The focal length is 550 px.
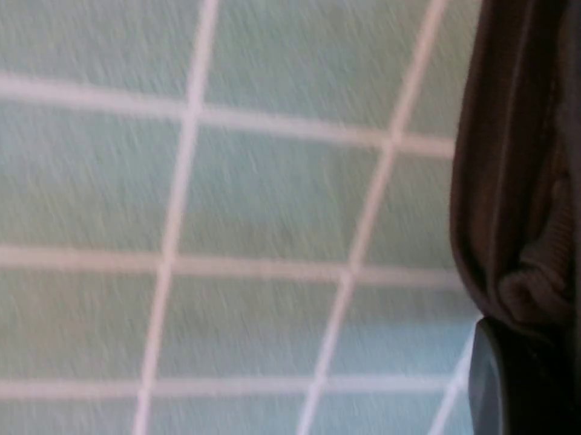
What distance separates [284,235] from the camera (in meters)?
0.132

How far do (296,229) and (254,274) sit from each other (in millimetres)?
16

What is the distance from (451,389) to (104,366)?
103mm

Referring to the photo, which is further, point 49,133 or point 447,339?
point 447,339

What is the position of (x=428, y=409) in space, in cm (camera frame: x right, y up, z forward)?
(4.4, -6.1, 17.2)

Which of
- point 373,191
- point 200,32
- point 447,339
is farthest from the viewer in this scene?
point 447,339

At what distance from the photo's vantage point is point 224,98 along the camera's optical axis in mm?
114

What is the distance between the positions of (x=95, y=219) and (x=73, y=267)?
1.3 centimetres

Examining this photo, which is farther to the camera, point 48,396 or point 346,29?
point 48,396

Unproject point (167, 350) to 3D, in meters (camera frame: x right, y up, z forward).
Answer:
(-0.031, -0.034, 0.140)

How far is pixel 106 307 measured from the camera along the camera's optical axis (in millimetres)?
130

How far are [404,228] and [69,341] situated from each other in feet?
0.281

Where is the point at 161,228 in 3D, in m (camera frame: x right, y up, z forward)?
(-0.029, -0.003, 0.124)

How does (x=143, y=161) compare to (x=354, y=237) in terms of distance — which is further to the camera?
(x=354, y=237)

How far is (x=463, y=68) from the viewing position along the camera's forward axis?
0.123 m

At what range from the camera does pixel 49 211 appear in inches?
4.61

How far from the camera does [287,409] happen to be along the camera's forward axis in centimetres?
15.8

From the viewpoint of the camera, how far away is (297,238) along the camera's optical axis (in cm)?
13.3

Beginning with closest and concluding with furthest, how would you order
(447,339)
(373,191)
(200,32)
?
1. (200,32)
2. (373,191)
3. (447,339)

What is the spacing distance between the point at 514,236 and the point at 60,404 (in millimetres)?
115

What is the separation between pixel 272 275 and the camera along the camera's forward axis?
0.137 metres

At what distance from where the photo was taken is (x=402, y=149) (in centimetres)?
12.8

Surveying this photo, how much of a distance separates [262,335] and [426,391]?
0.195 feet
